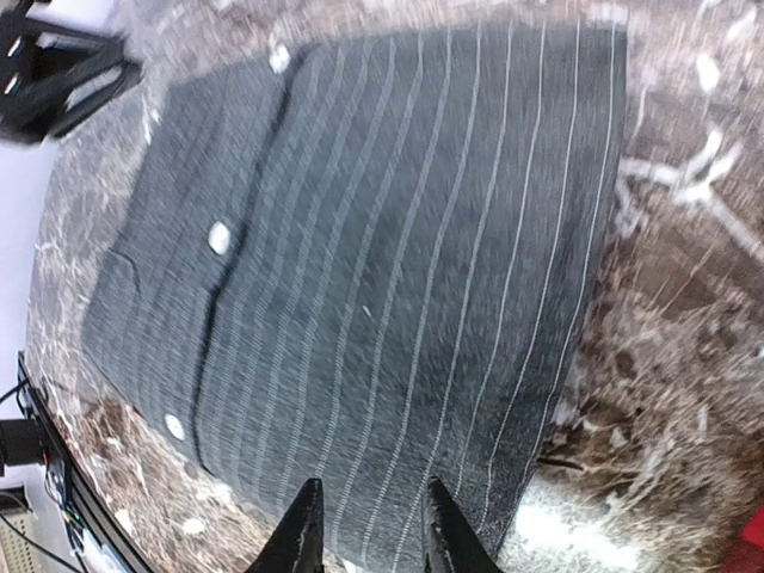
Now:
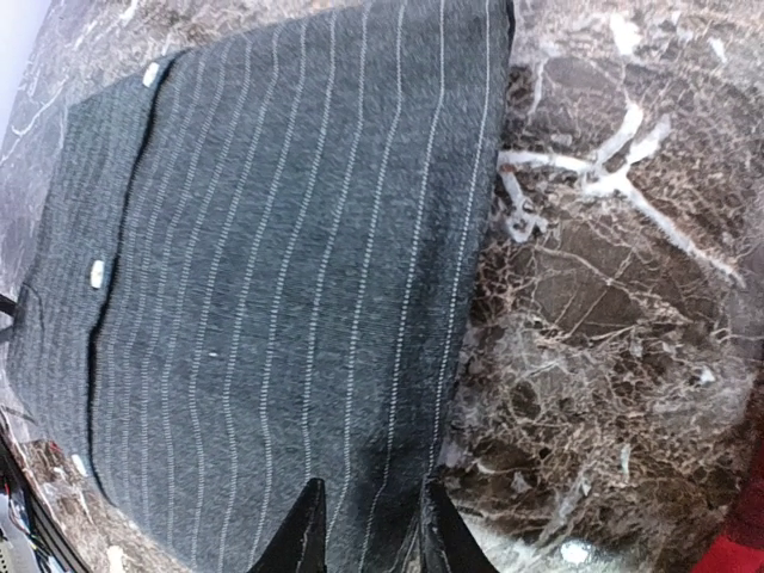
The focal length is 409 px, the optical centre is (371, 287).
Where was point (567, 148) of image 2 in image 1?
[664, 159]
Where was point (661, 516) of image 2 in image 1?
[729, 470]
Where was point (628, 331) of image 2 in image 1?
[709, 308]
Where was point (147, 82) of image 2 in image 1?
[275, 67]
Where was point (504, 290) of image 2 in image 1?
[614, 270]
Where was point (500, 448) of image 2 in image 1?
[604, 406]
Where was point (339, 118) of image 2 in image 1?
[485, 115]
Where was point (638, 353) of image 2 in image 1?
[715, 328]
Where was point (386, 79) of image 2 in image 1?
[528, 87]
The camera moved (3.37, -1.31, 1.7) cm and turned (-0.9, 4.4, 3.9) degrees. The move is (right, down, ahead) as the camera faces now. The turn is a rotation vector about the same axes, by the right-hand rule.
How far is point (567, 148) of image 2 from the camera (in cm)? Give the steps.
In image 1: (664, 159)
Lens distortion: too large to triangulate
Estimated depth ≈ 10.0 cm
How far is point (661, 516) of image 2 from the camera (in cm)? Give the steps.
In image 1: (729, 470)
Lens distortion: too large to triangulate
Estimated depth ≈ 8.2 cm
